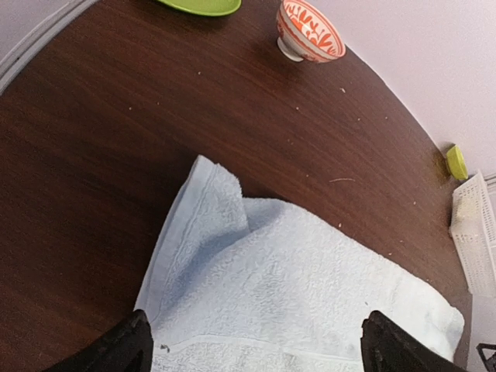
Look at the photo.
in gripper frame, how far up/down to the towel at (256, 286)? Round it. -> Down 0.07 m.
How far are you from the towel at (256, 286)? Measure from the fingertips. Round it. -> 0.12 m.
